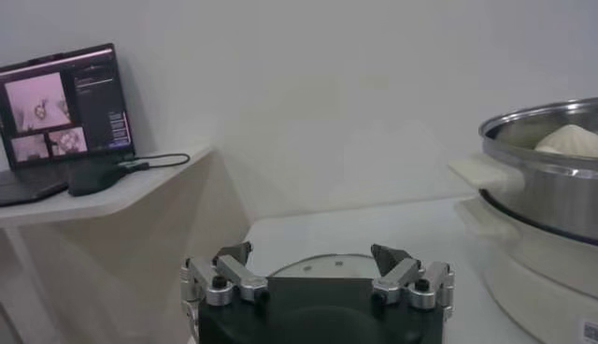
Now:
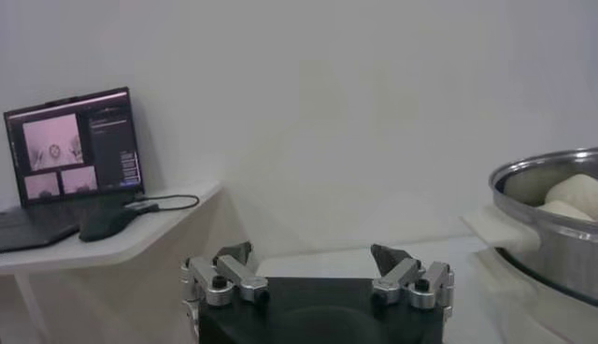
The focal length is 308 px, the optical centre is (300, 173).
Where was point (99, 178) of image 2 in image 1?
[88, 139]
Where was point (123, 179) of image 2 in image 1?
[113, 140]
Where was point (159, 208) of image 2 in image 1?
[149, 166]
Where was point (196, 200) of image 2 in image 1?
[187, 158]
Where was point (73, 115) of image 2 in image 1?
[57, 74]
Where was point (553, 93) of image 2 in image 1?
[550, 49]
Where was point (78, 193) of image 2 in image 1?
[67, 154]
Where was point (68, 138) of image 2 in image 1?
[54, 98]
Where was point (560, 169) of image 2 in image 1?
[551, 121]
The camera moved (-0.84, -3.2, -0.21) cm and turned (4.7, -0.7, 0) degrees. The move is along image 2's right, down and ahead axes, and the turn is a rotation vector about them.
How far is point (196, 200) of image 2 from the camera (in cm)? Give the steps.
In image 1: (187, 158)
Lens distortion: small
With the camera's turn undone = (187, 158) rotated by (-4.7, 0.7, 0) degrees = (191, 183)
Shift in y = 183 - 200 = -17 px
Pixels from centre = 183 - 173 = 10 px
Depth = (focal length * move down - pixels from centre * move ahead) / shift = (308 * (-3.2) - 10 * (-0.21)) / (-17) = (-985.6 - (-2.1)) / (-17) = -983.5 / (-17) = 57.9 cm
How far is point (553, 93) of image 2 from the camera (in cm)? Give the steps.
In image 1: (550, 49)
Lens distortion: small
With the camera's turn undone = (550, 49) rotated by (-4.7, 0.7, 0) degrees = (549, 76)
Shift in y = 76 - 93 = -17 px
Pixels from centre = 76 - 173 = -97 px
Depth = (focal length * move down - pixels from centre * move ahead) / shift = (308 * (-3.2) - (-97) * (-0.21)) / (-17) = (-985.6 - 20.37) / (-17) = -1005.97 / (-17) = 59.2 cm
